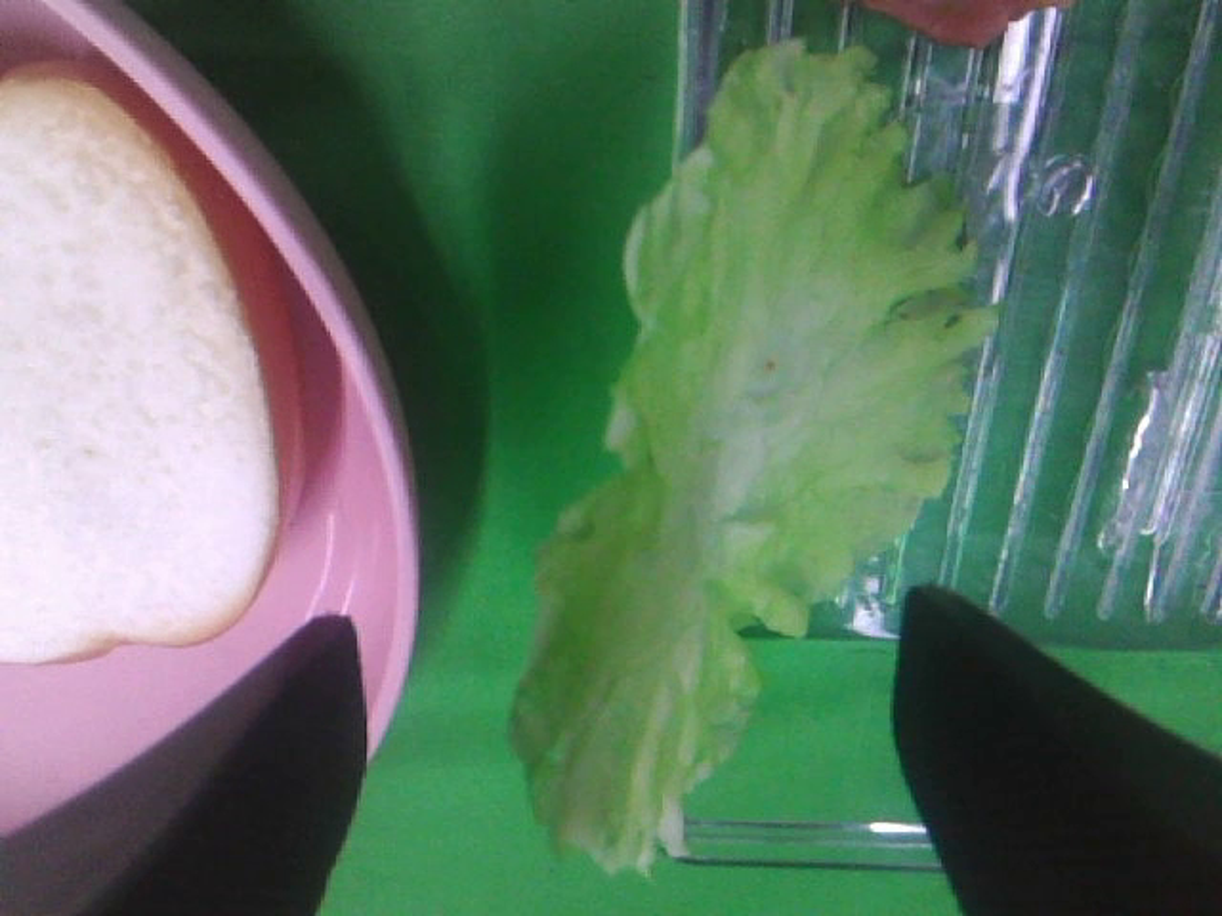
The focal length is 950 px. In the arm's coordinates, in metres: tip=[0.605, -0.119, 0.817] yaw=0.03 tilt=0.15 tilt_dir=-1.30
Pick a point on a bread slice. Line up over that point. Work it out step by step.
Bread slice: at (138, 439)
Spot straight below the gripper: (612, 672)
Offset right in the picture ~ -0.072 m
Offset up in the picture ~ 0.009 m
Picture right, in the arm's axes = (cos(yaw), sin(yaw)) = (cos(0.03), sin(0.03)) = (1.000, 0.030)
Picture up, in the arm's axes = (-sin(yaw), cos(yaw)) = (-0.030, 1.000)
Move = offset right * picture right + offset up * picture up = -0.072 * (1.000, 0.030) + 0.009 * (-0.030, 1.000) = (-0.072, 0.007) m
Goal = tip + move = (0.605, -0.119) + (-0.072, 0.007) = (0.533, -0.112) m
Length of the move = sqrt((-0.072)**2 + 0.007**2) = 0.072 m
Lined up before moving (within 0.02 m)? 0.072 >= 0.02, so no
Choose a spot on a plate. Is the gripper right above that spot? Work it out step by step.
Plate: at (79, 720)
Spot straight below the gripper: (612, 672)
Offset right in the picture ~ -0.105 m
Offset up in the picture ~ -0.067 m
Picture right, in the arm's axes = (cos(yaw), sin(yaw)) = (cos(0.03), sin(0.03)) = (1.000, 0.030)
Picture up, in the arm's axes = (-sin(yaw), cos(yaw)) = (-0.030, 1.000)
Move = offset right * picture right + offset up * picture up = -0.105 * (1.000, 0.030) + (-0.067) * (-0.030, 1.000) = (-0.103, -0.070) m
Goal = tip + move = (0.605, -0.119) + (-0.103, -0.070) = (0.502, -0.189) m
Length of the move = sqrt((-0.103)**2 + (-0.070)**2) = 0.125 m
Lined up (within 0.02 m)? 0.125 >= 0.02, so no
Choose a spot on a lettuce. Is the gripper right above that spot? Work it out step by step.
Lettuce: at (783, 437)
Spot straight below the gripper: (612, 672)
Offset right in the picture ~ 0.031 m
Offset up in the picture ~ 0.007 m
Picture right, in the arm's axes = (cos(yaw), sin(yaw)) = (cos(0.03), sin(0.03)) = (1.000, 0.030)
Picture up, in the arm's axes = (-sin(yaw), cos(yaw)) = (-0.030, 1.000)
Move = offset right * picture right + offset up * picture up = 0.031 * (1.000, 0.030) + 0.007 * (-0.030, 1.000) = (0.031, 0.008) m
Goal = tip + move = (0.605, -0.119) + (0.031, 0.008) = (0.636, -0.111) m
Length of the move = sqrt(0.031**2 + 0.008**2) = 0.032 m
Lined up (within 0.02 m)? 0.032 >= 0.02, so no
